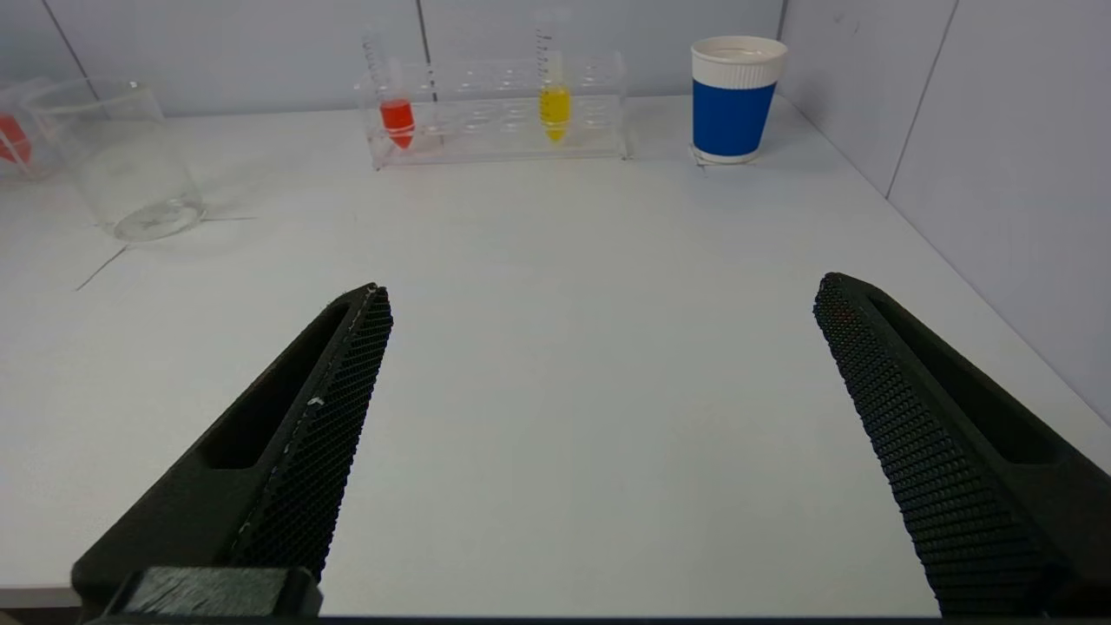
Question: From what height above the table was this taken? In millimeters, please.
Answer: around 213 millimeters

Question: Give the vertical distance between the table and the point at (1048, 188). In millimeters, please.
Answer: around 73 millimeters

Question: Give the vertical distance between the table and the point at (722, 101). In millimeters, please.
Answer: around 56 millimeters

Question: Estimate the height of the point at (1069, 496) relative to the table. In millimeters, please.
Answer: around 152 millimeters

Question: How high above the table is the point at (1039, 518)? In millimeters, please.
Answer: around 153 millimeters

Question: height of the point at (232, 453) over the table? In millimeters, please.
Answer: around 148 millimeters

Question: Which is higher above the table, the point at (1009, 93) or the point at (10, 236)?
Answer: the point at (1009, 93)

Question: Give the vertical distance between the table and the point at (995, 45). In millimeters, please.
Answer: around 124 millimeters

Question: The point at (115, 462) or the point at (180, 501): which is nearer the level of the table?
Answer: the point at (115, 462)

